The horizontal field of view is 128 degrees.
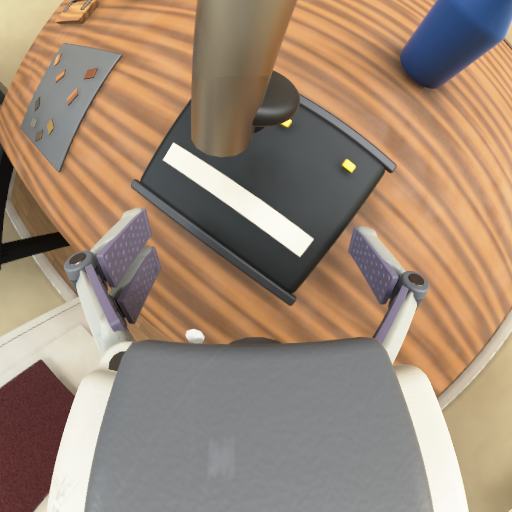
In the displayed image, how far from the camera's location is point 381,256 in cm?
10.2

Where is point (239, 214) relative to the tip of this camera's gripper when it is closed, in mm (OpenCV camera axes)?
(-9, -17, 18)

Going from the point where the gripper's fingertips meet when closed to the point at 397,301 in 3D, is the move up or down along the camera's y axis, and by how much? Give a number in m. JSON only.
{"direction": "down", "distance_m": 0.028}

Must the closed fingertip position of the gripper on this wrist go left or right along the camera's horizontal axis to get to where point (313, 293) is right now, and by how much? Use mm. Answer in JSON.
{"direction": "right", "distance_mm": 55}

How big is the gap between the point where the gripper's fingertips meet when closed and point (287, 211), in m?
0.032

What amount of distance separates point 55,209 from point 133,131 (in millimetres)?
173

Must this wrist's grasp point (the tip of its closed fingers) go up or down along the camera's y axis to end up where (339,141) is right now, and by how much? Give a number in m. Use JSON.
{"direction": "up", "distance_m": 0.065}

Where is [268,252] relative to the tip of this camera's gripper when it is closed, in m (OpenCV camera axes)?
(0.010, 0.008, 0.021)

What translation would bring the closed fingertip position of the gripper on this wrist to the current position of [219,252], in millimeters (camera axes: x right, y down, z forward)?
(-23, 8, 26)

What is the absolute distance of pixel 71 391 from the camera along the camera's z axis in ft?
2.369

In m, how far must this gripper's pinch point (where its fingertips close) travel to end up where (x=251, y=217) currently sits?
0.021

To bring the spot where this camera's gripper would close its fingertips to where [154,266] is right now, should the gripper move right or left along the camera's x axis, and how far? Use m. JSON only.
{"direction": "left", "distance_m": 0.060}

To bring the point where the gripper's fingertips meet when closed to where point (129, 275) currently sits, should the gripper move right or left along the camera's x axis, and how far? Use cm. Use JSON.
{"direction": "left", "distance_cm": 6.5}

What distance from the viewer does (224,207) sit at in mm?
151

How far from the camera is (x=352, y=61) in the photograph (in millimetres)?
152

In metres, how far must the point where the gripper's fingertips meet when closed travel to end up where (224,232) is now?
0.030

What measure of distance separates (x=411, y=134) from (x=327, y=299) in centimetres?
17.9

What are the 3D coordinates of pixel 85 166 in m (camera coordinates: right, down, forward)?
(-0.211, -0.111, 0.215)

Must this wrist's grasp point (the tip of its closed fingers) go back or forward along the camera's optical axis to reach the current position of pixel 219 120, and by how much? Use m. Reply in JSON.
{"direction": "back", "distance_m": 0.076}

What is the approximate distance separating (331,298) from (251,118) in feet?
0.592
